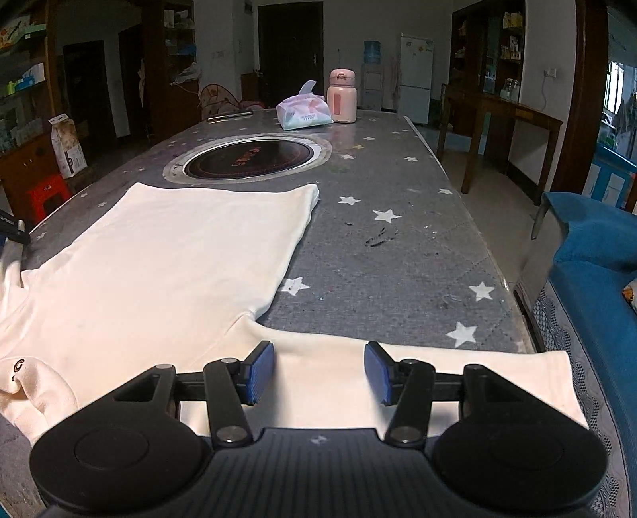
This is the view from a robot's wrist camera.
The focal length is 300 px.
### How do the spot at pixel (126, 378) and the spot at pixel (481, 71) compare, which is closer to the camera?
spot at pixel (126, 378)

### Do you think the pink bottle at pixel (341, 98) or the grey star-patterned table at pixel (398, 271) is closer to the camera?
grey star-patterned table

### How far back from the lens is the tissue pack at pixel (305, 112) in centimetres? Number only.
62.2

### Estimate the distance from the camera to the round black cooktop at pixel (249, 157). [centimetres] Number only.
49.2

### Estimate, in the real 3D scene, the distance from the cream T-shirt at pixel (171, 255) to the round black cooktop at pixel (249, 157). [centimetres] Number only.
31.0

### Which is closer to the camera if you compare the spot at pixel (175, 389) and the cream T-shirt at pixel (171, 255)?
spot at pixel (175, 389)

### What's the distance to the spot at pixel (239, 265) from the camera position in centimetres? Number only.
23.5

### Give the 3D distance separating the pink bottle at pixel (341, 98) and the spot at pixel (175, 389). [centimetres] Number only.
77.1

